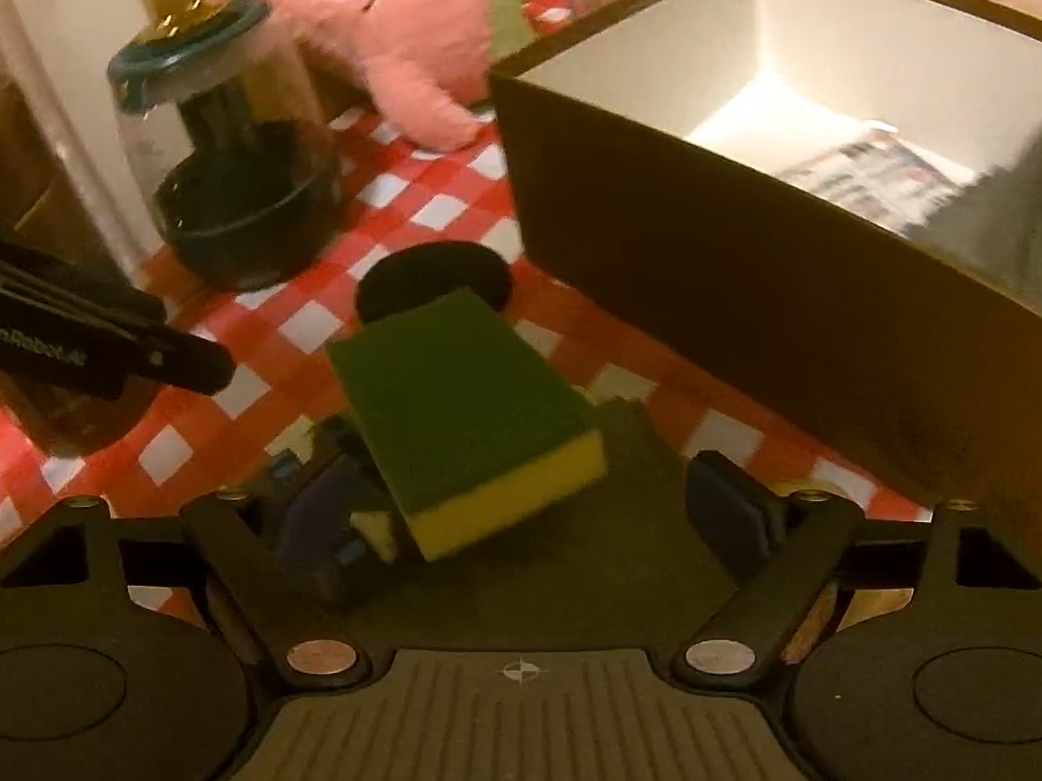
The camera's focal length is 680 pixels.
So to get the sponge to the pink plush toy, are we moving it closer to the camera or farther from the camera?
Farther

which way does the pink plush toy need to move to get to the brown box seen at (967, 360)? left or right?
Right

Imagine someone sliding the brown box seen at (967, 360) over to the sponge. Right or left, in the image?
Left

